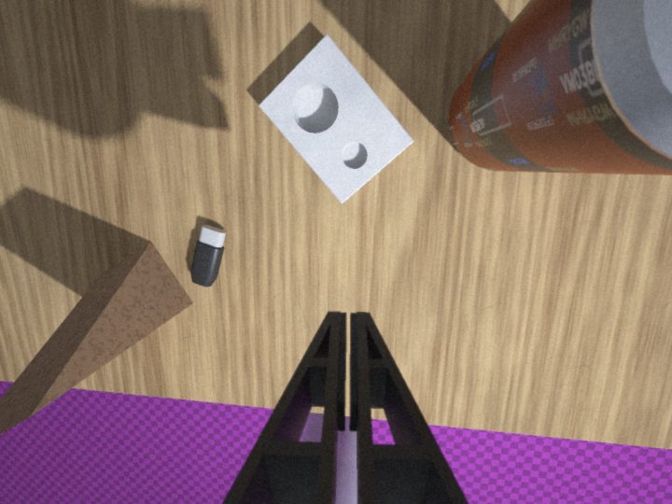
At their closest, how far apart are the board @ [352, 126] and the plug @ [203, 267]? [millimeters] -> 63
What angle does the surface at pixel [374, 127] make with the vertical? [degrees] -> 90
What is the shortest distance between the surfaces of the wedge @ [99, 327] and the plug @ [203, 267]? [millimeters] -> 13
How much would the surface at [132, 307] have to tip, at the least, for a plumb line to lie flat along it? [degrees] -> 0
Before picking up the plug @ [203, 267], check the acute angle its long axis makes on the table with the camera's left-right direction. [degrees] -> 72
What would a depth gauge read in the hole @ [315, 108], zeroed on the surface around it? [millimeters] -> 13
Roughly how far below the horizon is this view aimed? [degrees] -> 75
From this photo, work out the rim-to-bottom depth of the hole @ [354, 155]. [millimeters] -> 6
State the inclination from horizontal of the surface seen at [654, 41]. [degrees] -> 0
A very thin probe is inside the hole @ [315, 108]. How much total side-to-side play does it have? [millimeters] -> 23
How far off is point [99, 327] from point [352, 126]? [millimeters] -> 148
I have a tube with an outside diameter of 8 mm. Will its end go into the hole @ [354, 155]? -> yes
